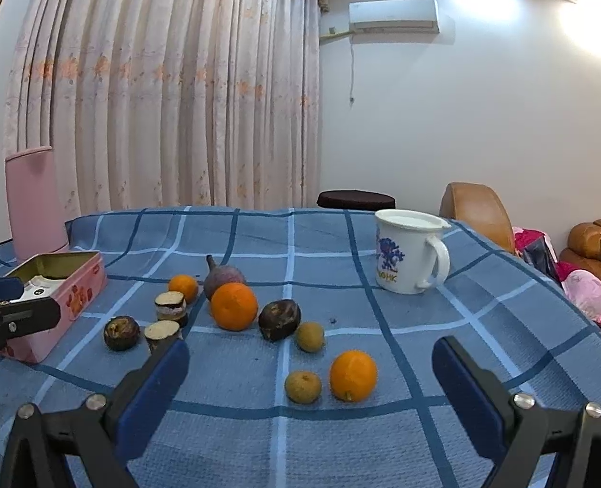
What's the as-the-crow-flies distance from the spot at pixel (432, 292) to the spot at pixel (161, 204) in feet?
They're about 4.5 feet apart.
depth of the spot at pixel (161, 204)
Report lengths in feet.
About 4.5 feet from the camera.
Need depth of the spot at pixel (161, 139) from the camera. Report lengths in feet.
The camera is 4.3 feet from the spot at pixel (161, 139).
